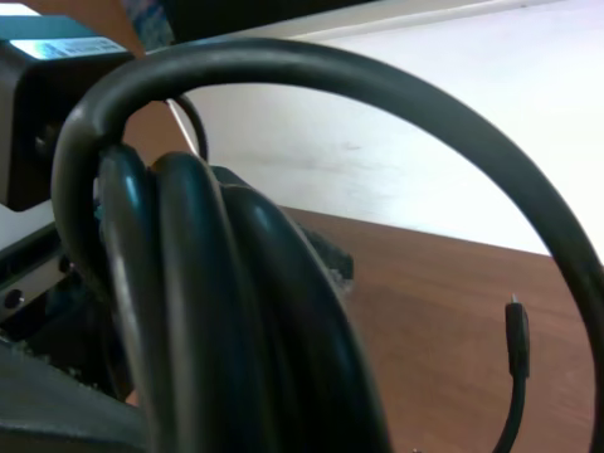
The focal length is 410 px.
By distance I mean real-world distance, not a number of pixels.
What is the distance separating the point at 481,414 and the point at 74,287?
1.558 feet

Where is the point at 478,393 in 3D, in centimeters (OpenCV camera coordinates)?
(21.4, 20.2, 49.1)

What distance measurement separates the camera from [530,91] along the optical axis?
49.7 centimetres

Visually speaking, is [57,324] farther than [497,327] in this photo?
No

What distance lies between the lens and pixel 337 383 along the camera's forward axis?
0.07 m

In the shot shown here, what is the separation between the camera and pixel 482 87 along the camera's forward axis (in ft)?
1.74

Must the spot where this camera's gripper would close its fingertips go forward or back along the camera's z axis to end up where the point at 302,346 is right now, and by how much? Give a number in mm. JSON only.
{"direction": "back", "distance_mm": 29}

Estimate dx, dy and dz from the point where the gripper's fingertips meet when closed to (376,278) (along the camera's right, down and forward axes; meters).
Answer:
(0.128, 0.055, 0.604)

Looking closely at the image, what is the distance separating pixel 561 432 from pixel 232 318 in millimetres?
511

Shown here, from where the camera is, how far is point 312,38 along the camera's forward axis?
649 millimetres

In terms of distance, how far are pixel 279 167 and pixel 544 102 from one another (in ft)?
1.76

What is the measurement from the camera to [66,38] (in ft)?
0.35

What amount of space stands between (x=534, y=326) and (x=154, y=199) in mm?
585

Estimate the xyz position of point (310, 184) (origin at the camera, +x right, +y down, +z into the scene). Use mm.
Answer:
(18, -90, 876)

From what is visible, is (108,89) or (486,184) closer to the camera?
(108,89)

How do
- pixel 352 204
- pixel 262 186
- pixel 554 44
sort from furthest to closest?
1. pixel 262 186
2. pixel 352 204
3. pixel 554 44

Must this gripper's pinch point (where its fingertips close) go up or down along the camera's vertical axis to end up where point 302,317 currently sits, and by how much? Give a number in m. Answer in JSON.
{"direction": "up", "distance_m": 0.019}

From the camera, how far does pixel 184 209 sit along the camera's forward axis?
2.86 inches

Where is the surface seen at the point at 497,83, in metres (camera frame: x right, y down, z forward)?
(0.249, -0.182, 0.516)

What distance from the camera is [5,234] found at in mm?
142

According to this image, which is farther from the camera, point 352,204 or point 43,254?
point 352,204

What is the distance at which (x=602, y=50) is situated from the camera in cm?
43.0

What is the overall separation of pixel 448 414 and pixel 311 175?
52.0cm

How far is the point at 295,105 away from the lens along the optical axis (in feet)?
2.49

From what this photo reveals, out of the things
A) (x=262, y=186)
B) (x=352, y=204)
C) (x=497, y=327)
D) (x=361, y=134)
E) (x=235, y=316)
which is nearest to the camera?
(x=235, y=316)

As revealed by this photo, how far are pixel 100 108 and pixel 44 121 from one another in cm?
3.7

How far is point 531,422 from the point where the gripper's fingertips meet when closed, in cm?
47.1
